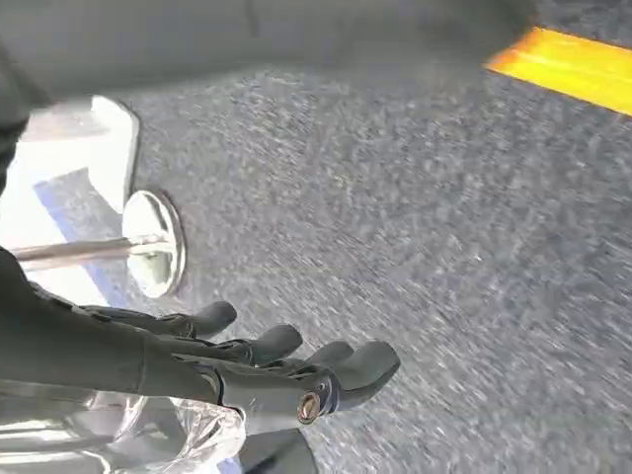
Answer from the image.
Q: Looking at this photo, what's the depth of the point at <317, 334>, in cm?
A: Close to 79.1 cm.
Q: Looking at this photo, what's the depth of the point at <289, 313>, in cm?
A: Close to 82.9 cm.
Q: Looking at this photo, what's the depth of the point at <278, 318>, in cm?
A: Close to 85.2 cm.
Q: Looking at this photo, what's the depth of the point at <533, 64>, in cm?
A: Close to 52.4 cm.
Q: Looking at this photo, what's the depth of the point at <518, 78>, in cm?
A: Close to 53.3 cm.
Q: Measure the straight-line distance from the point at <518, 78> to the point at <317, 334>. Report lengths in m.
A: Straight line: 0.512 m.
